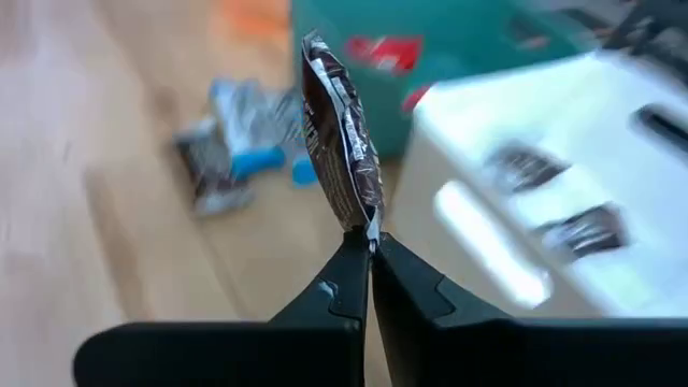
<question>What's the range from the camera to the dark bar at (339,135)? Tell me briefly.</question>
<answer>Seen from the camera, the dark bar at (339,135) lies at a depth of 10.7 cm.</answer>
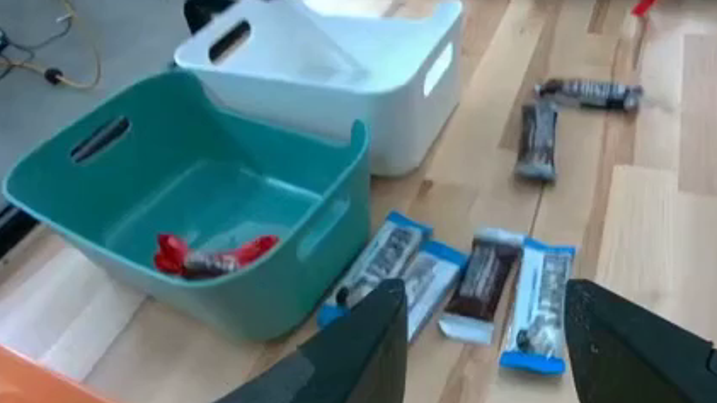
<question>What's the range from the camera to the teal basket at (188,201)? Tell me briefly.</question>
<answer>Seen from the camera, the teal basket at (188,201) lies at a depth of 43.2 cm.</answer>
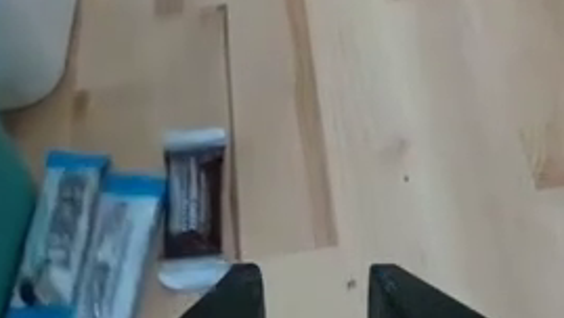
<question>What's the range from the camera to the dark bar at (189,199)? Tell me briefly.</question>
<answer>Seen from the camera, the dark bar at (189,199) lies at a depth of 31.0 cm.</answer>
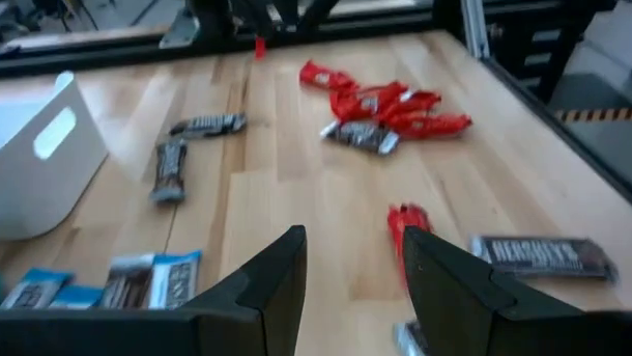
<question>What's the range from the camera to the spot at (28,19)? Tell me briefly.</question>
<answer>Seen from the camera, the spot at (28,19) lies at a depth of 341.0 cm.</answer>
